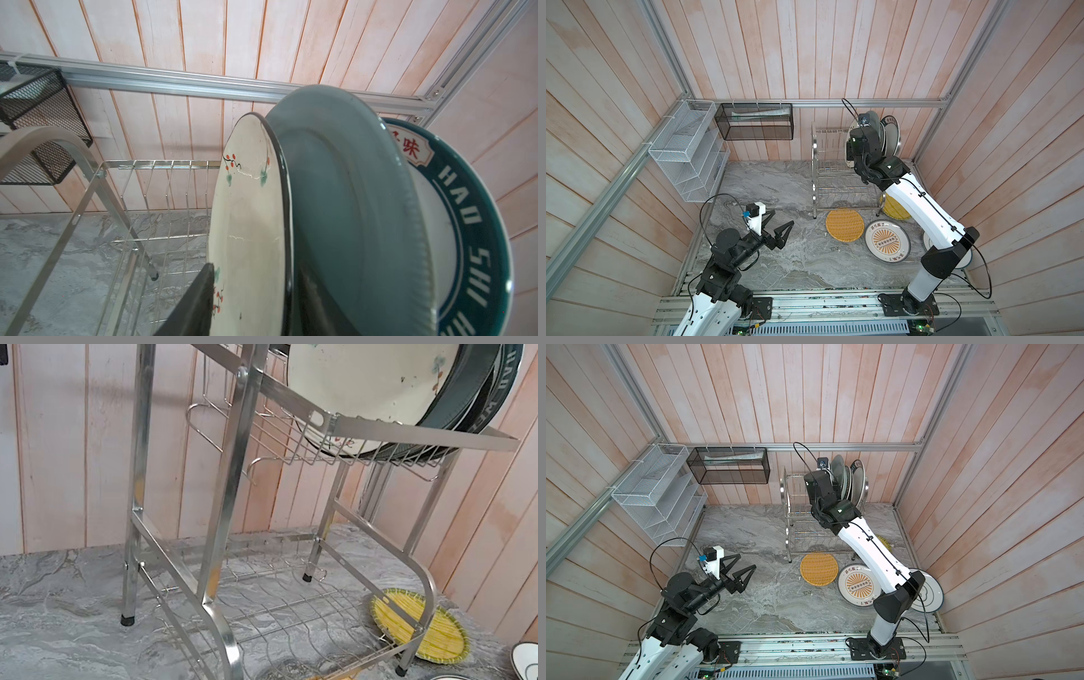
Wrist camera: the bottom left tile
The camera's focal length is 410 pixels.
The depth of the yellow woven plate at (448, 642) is 62.4 cm.
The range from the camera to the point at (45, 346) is 55.9 cm.
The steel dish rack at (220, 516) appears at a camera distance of 32.2 cm.
